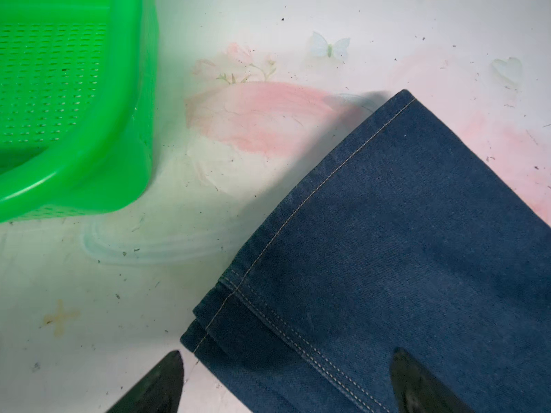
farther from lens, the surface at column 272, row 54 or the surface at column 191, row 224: The surface at column 272, row 54.
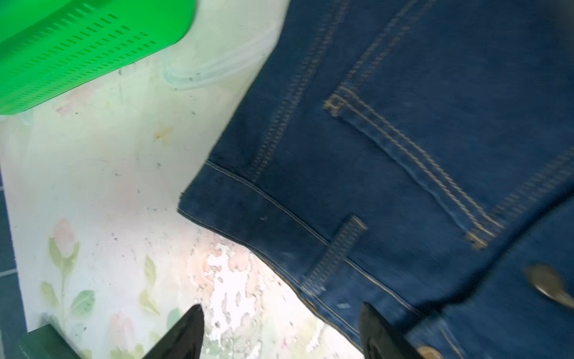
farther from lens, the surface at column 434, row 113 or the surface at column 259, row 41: The surface at column 259, row 41.
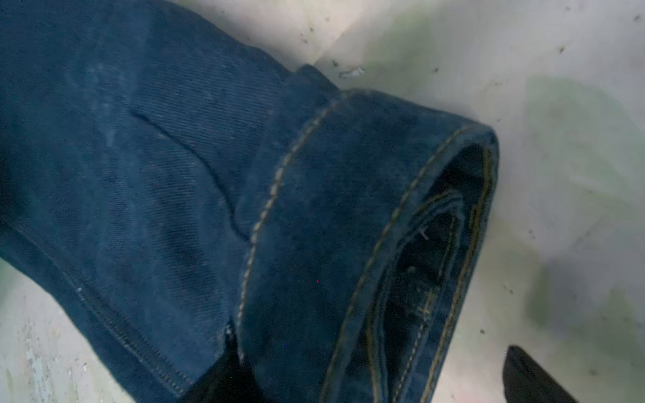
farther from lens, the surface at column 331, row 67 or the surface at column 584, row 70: The surface at column 331, row 67.
